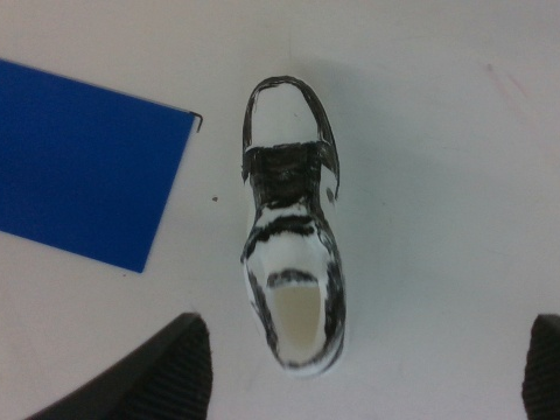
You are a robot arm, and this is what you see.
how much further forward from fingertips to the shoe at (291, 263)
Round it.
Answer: 11 centimeters
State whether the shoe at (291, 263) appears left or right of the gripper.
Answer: left
